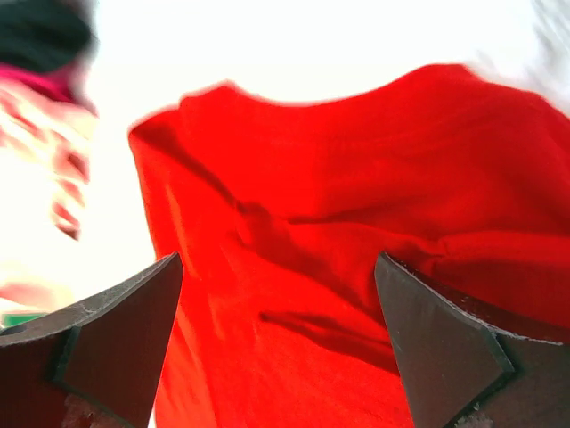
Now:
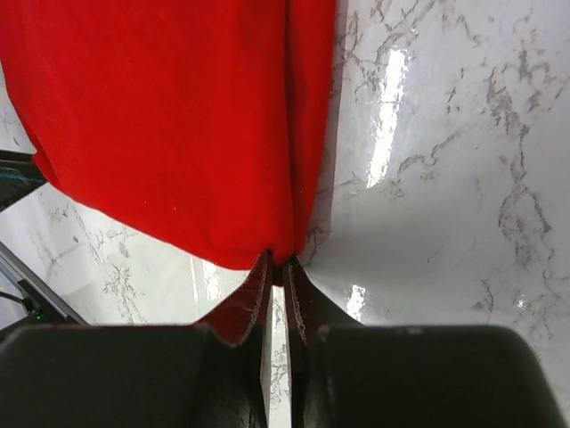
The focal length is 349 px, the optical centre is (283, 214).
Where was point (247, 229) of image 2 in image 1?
out of view
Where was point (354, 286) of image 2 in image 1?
out of view
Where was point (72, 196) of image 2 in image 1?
out of view
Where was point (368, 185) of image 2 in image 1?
out of view
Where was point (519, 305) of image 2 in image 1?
out of view
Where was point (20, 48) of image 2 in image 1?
out of view
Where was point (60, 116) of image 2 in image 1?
out of view
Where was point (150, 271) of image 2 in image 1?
out of view
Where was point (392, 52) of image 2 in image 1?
out of view
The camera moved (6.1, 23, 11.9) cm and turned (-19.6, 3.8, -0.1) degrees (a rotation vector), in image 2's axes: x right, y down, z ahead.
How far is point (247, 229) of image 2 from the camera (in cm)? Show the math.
In image 1: out of view, so can't triangulate
Depth ≈ 13.8 cm
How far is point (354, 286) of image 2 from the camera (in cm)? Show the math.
In image 1: out of view, so can't triangulate
Depth ≈ 13.6 cm
